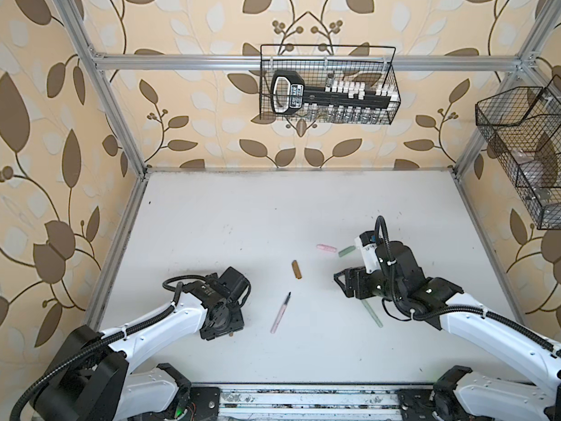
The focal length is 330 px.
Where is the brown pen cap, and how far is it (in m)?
(297, 272), 0.964 m
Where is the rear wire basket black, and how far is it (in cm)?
(301, 83), 82.7 cm
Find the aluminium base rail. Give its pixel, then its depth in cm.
(252, 418), 73.8 cm
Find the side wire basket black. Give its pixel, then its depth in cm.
(531, 132), 87.0 cm
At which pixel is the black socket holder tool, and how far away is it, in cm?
(335, 101), 85.5 cm
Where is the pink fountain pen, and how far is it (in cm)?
(280, 315), 88.3 cm
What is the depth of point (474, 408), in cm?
61.9
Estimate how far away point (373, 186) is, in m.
1.24
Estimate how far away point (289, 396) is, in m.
0.78
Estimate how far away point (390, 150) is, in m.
1.19
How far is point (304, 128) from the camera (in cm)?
112.2
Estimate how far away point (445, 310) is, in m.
0.56
